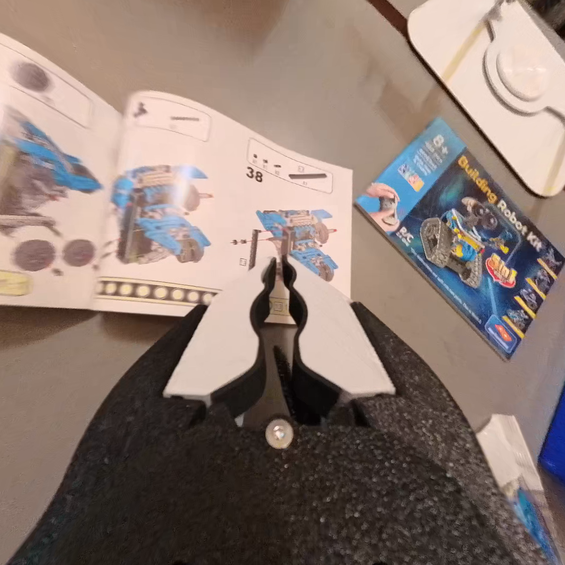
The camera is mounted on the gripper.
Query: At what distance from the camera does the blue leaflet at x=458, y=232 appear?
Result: 8.4in
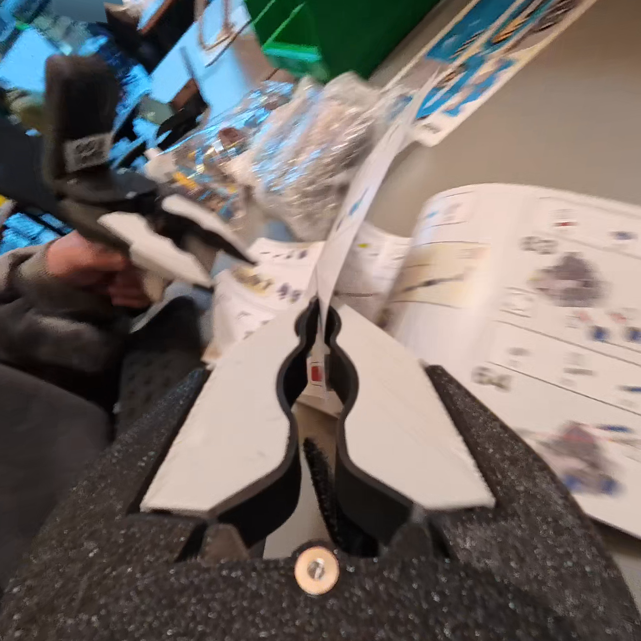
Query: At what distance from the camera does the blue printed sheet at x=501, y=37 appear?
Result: 12.2in
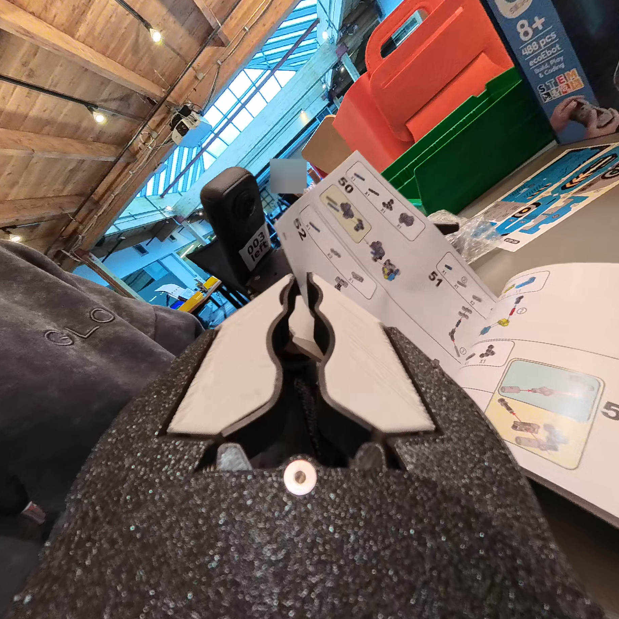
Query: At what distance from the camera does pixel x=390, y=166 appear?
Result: 22.6in
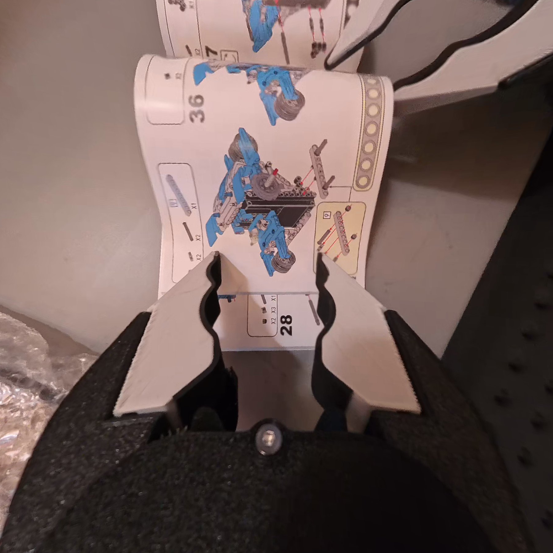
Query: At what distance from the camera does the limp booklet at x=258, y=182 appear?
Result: 5.3in
